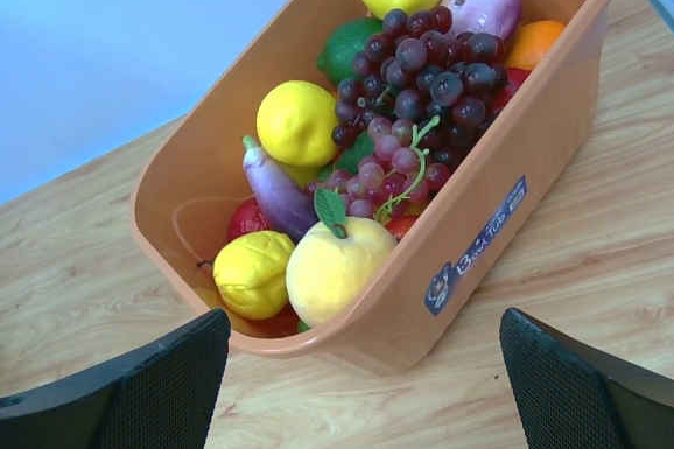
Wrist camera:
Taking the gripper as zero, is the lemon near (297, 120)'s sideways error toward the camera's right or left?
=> left
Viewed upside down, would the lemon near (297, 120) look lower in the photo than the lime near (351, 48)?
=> no
